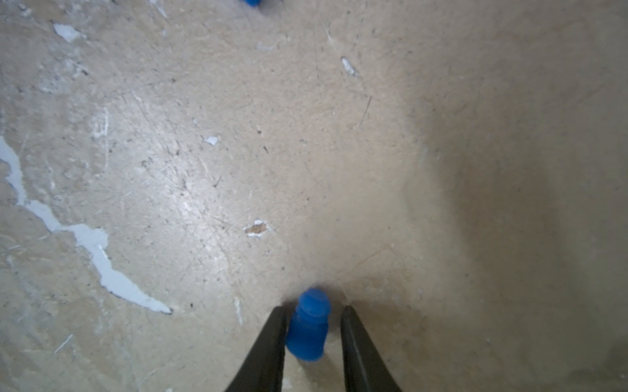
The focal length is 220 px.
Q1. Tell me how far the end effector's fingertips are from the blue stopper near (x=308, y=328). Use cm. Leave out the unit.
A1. 0.9

